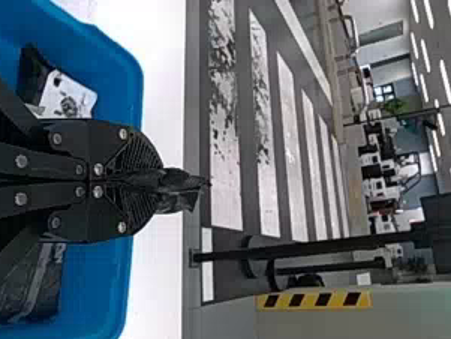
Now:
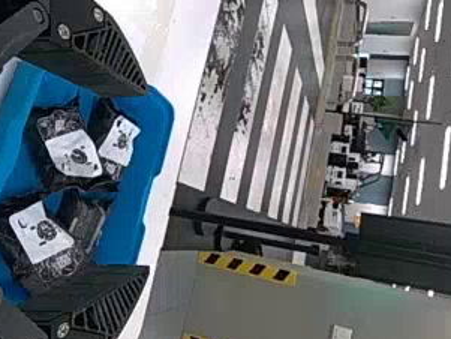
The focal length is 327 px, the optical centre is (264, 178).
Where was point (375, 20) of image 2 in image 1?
[364, 31]
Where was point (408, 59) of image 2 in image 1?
[409, 56]
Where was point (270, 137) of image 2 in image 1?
[296, 163]
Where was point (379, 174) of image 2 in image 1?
[420, 175]
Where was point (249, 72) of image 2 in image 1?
[256, 102]
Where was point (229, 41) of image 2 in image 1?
[227, 75]
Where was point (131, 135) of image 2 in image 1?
[84, 103]
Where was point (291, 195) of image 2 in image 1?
[336, 220]
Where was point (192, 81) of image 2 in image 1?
[172, 62]
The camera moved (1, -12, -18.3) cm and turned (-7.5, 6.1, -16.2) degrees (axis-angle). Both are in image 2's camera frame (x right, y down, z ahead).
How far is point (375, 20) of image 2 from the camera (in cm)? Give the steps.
Same point in image 1: (364, 31)
Lens distortion: small
With the camera's turn undone = (364, 31) rotated by (7.5, -6.1, 16.2) degrees = (376, 14)
Disparity in y = 14 − 20 = -6 px, too small to triangulate
Estimated depth ≈ 957.3 cm
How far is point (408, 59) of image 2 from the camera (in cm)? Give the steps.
Same point in image 1: (409, 56)
Lens distortion: small
With the camera's turn undone = (409, 56) rotated by (7.5, -6.1, 16.2) degrees = (409, 54)
Disparity in y = 54 − 59 = -5 px, too small to triangulate
Estimated depth ≈ 938.9 cm
